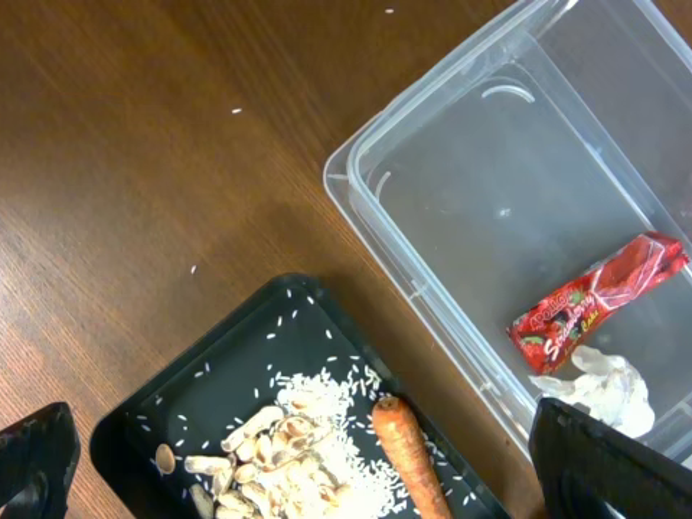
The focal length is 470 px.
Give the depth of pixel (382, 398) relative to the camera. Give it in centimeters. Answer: Approximately 34.1cm
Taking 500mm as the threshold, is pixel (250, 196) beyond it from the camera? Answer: No
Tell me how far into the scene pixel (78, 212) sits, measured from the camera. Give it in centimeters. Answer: Approximately 32.1cm
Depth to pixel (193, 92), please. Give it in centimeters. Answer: Approximately 33.2cm
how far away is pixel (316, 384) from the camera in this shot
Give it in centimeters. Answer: Approximately 33.7cm
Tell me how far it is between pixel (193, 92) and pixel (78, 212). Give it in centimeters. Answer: Approximately 12.0cm
